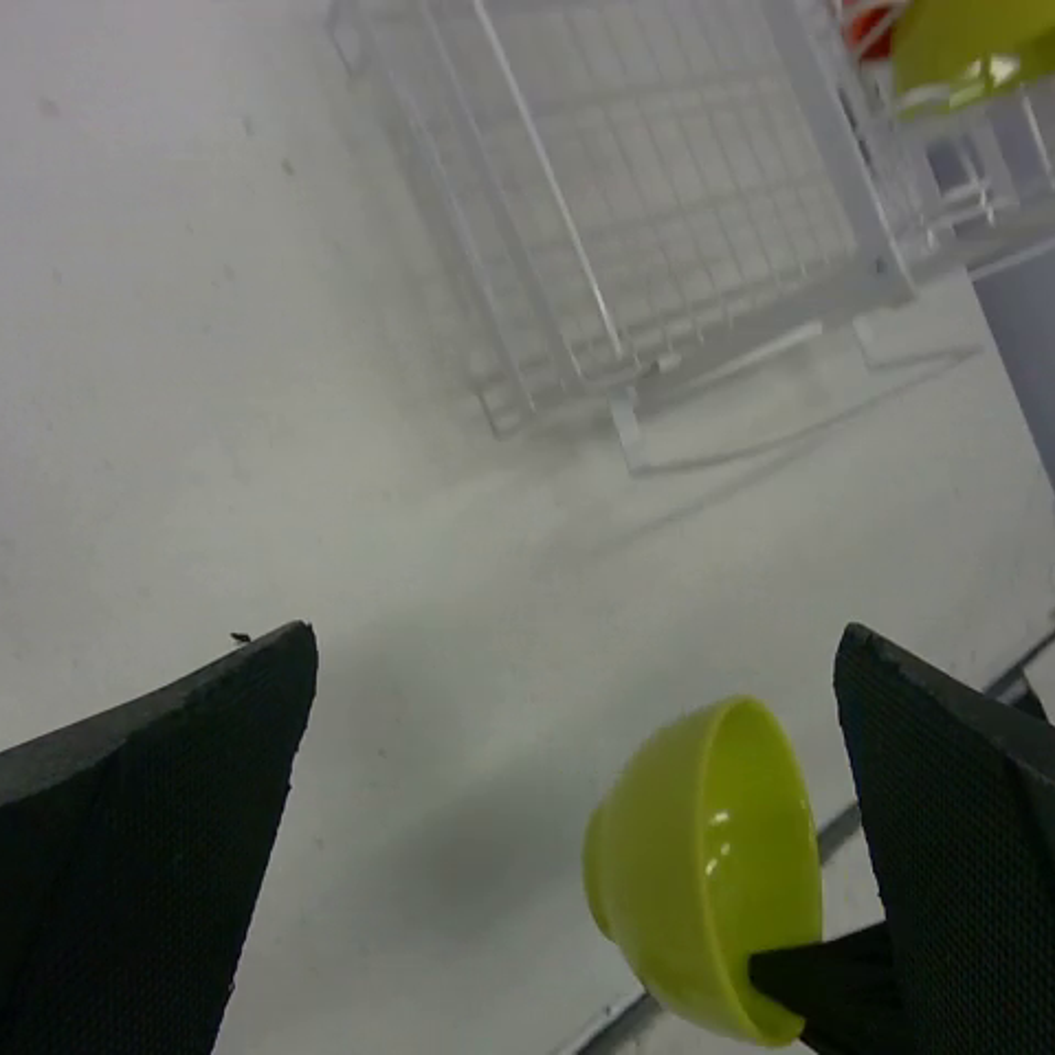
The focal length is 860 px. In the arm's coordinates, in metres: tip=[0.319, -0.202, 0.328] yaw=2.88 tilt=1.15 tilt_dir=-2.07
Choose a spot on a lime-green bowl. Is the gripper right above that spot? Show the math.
Lime-green bowl: at (702, 880)
Where the gripper would land: (273, 723)
Offset right in the image ≈ 0.085 m
Offset up in the image ≈ -0.049 m
Image right, in the arm's axes = (cos(yaw), sin(yaw)) = (cos(2.88), sin(2.88)) = (-0.966, 0.259)
Image up, in the arm's axes = (-sin(yaw), cos(yaw)) = (-0.259, -0.966)
Move = offset right · image right + offset up · image up = 0.085 · (-0.966, 0.259) + (-0.049) · (-0.259, -0.966) = (-0.069, 0.069) m
Goal = tip + move = (0.319, -0.202) + (-0.069, 0.069) = (0.250, -0.133) m
Distance to move = √((-0.069)² + 0.069²) = 0.098 m
Lined up (within 0.02 m)? 0.098 ≥ 0.02, so no
